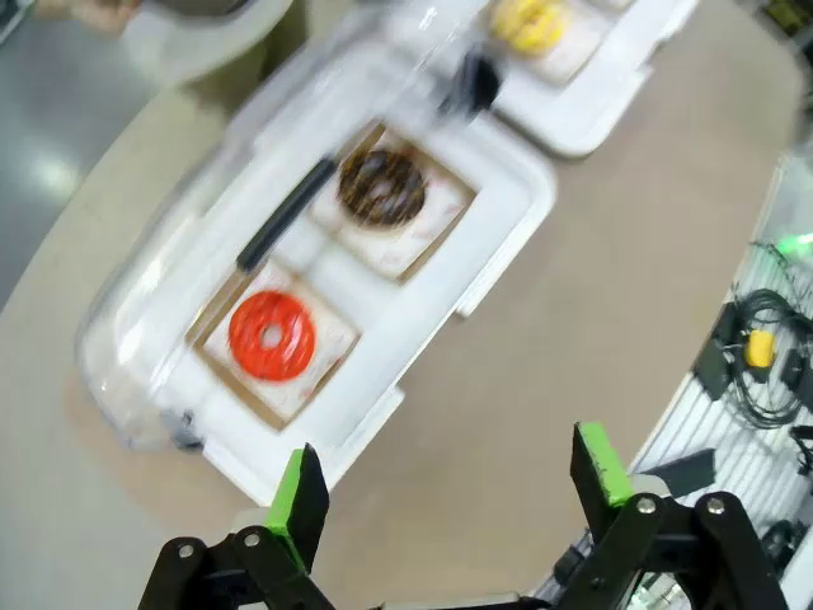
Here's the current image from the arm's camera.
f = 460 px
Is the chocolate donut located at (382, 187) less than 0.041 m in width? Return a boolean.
false
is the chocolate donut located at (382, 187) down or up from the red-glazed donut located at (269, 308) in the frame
up
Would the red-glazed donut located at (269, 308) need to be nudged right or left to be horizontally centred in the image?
right
